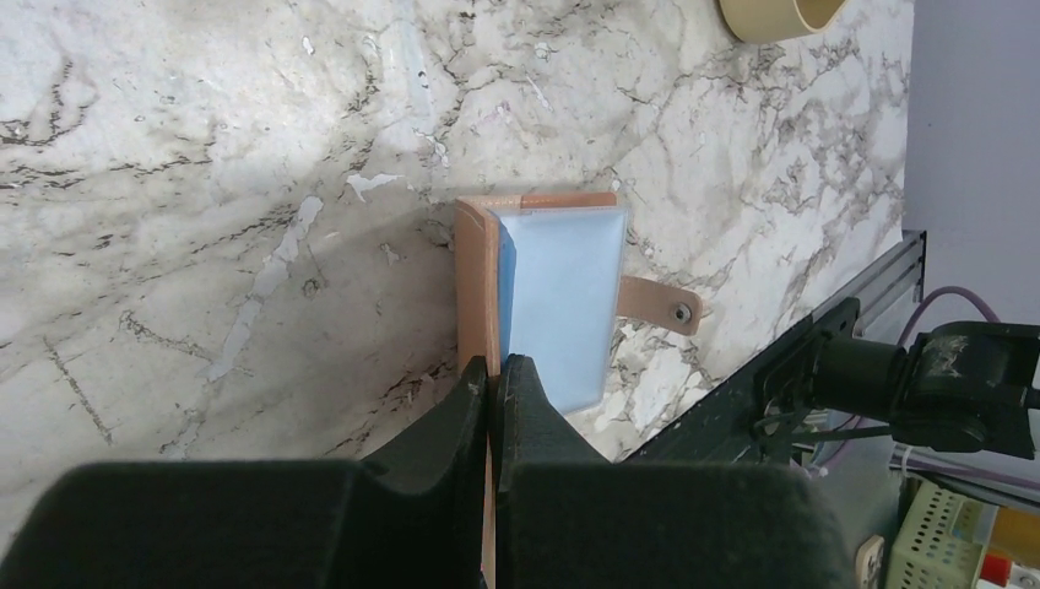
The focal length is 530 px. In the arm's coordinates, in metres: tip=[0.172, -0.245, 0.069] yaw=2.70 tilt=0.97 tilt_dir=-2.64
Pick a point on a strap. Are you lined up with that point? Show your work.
Strap: at (655, 303)
Going straight down, the gripper lands at: (394, 334)
Error right in the picture ≈ 0.110 m
Error up in the picture ≈ 0.004 m
Picture right, in the arm's axes = (cos(yaw), sin(yaw)) = (cos(2.70), sin(2.70)) = (-0.904, 0.427)
Picture up, in the arm's axes = (-sin(yaw), cos(yaw)) = (-0.427, -0.904)
Move = error right * picture right + error up * picture up = 0.110 * (-0.904, 0.427) + 0.004 * (-0.427, -0.904) = (-0.101, 0.043) m
Goal = tip + move = (0.172, -0.245) + (-0.101, 0.043) = (0.071, -0.202) m
Distance to move = sqrt((-0.101)^2 + 0.043^2) = 0.110 m
Lined up (within 0.02 m)? 0.110 >= 0.02, so no
